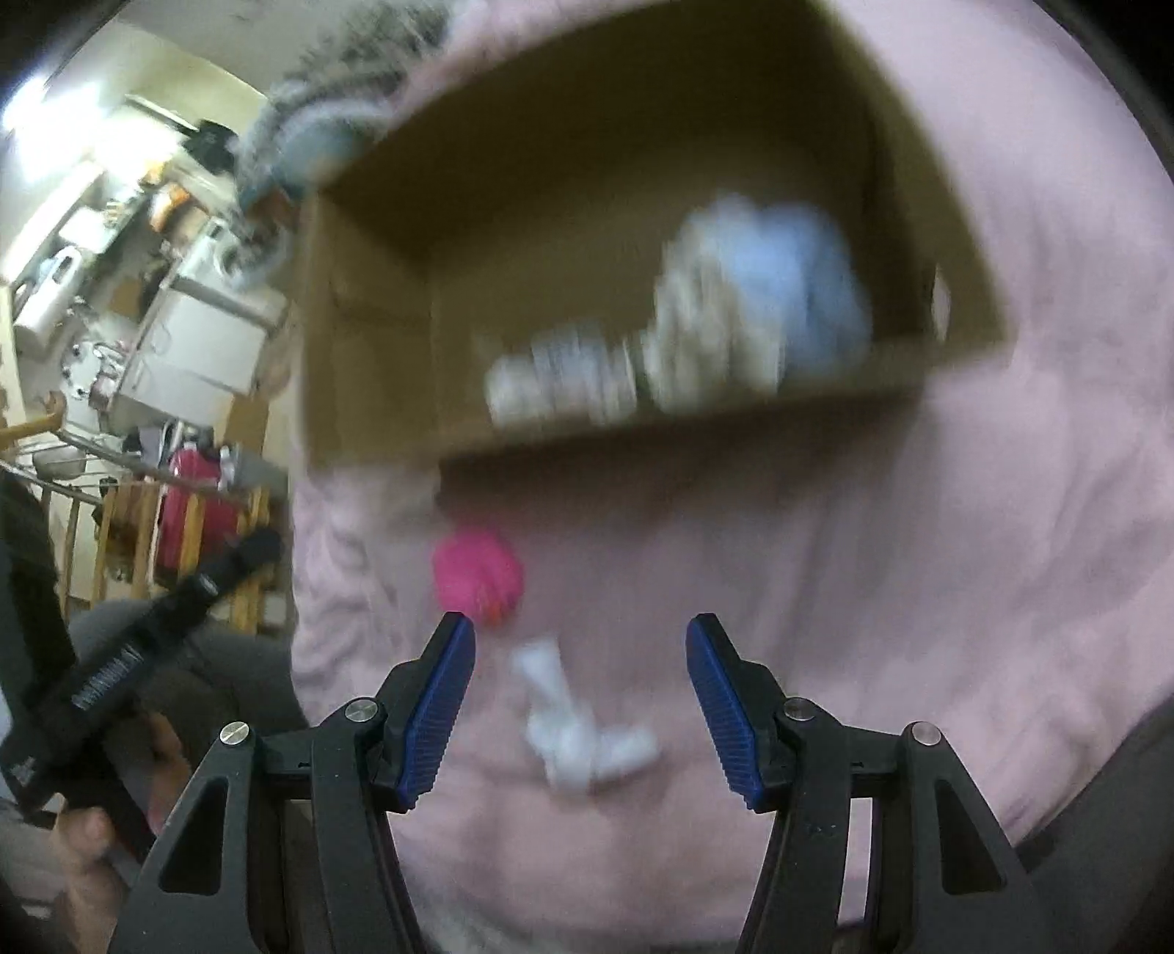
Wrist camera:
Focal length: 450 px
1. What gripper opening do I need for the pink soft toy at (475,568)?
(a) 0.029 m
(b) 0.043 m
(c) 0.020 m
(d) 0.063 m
(b) 0.043 m
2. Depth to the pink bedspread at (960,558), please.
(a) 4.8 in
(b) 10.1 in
(a) 4.8 in
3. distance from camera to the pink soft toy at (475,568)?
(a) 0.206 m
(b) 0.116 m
(a) 0.206 m
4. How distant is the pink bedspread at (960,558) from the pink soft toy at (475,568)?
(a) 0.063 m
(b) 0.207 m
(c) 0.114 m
(b) 0.207 m
